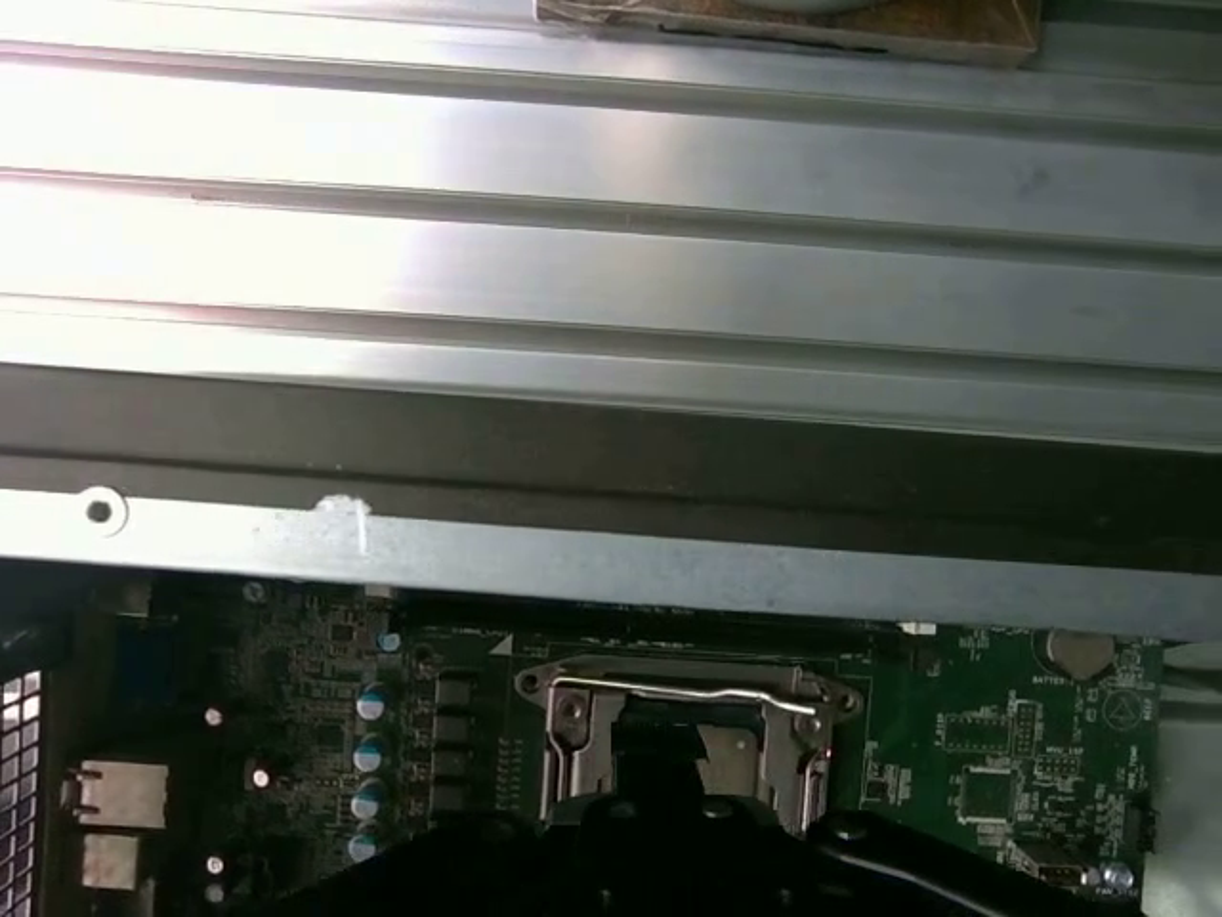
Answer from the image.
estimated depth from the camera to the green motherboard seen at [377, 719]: 8.8 in
